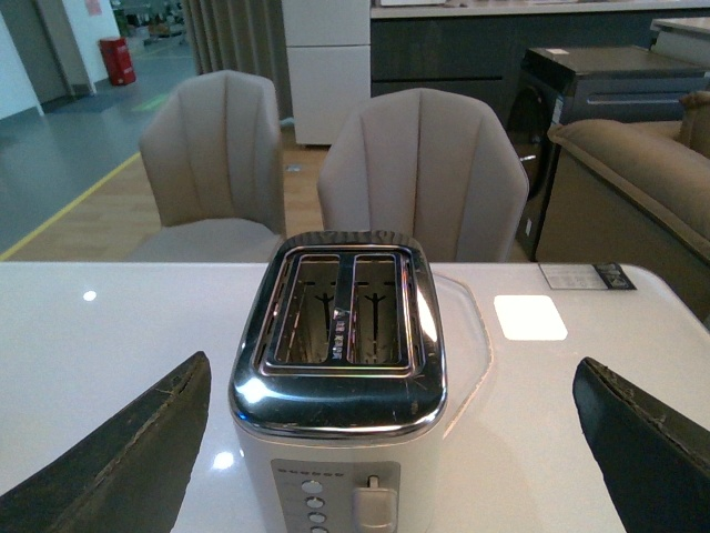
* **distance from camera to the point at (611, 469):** 87 millimetres
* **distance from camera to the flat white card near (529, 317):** 650 millimetres
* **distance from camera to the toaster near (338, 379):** 294 millimetres
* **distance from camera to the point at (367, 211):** 1159 millimetres
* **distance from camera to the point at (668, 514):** 74 millimetres
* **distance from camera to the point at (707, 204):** 1024 millimetres
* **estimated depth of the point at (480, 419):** 502 millimetres
